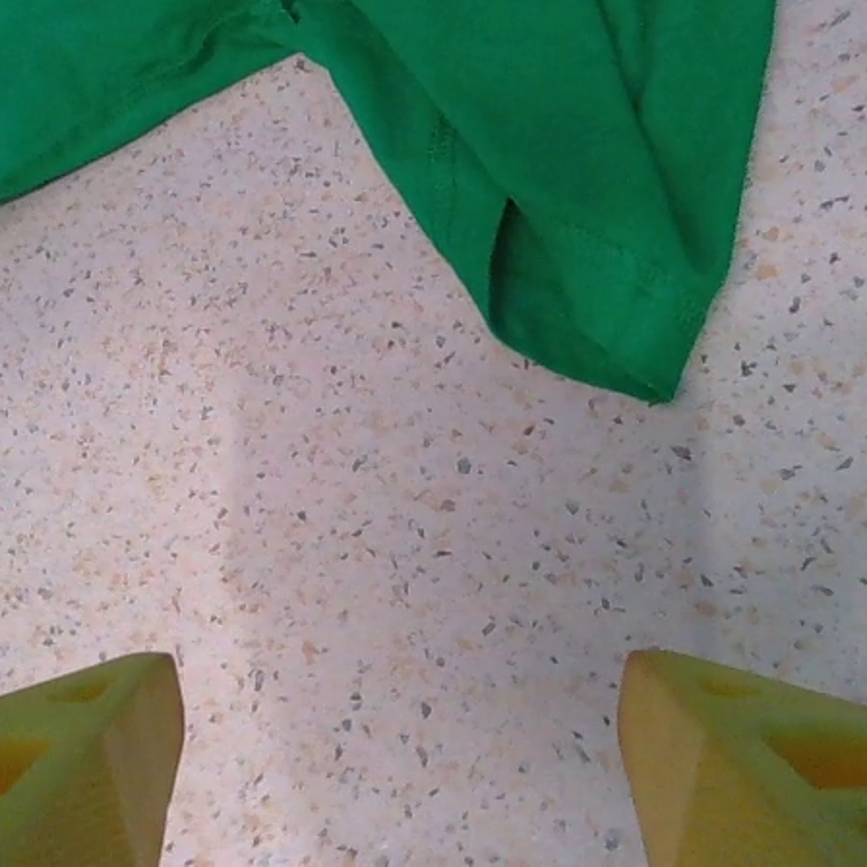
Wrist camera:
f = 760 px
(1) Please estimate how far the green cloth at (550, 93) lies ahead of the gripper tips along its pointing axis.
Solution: 13.9 cm
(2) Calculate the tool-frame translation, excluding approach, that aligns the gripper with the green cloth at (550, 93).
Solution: right: 3.9 cm / up: 6.0 cm
